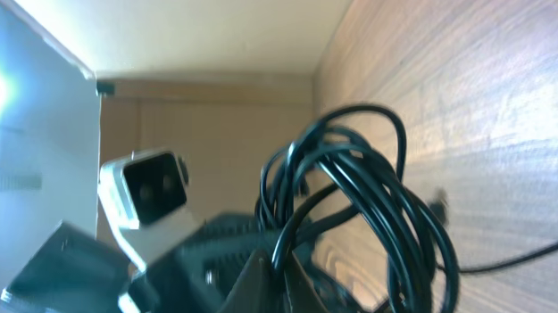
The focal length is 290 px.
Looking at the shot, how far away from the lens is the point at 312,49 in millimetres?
856

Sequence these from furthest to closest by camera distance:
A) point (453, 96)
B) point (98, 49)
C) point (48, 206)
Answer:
point (48, 206) → point (98, 49) → point (453, 96)

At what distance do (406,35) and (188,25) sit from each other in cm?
54.4

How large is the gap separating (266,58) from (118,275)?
0.808 meters

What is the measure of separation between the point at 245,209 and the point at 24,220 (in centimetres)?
211.7

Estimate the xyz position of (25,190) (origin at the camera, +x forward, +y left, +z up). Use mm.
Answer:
(2109, 1892, -254)

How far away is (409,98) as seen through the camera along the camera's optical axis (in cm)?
42.0

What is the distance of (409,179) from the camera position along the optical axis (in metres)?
0.419

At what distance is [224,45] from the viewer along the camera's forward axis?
83.2 centimetres

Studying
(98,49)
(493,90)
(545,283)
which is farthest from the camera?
(98,49)

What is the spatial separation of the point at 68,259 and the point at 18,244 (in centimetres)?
265.2

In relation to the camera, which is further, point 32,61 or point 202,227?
point 32,61

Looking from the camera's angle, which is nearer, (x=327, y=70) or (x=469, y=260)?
(x=469, y=260)

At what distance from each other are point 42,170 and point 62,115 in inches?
17.39

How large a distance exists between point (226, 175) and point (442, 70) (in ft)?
2.498

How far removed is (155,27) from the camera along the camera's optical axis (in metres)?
0.742

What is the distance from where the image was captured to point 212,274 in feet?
0.525

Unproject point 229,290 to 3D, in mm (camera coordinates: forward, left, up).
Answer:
(161, 27, -75)

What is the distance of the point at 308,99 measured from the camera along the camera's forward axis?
3.363 feet

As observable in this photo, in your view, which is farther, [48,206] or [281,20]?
[48,206]

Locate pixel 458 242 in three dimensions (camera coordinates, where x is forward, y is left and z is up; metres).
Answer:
(0.319, -0.198, -0.095)

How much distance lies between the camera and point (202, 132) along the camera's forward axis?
100.2 centimetres

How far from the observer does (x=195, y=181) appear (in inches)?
38.65
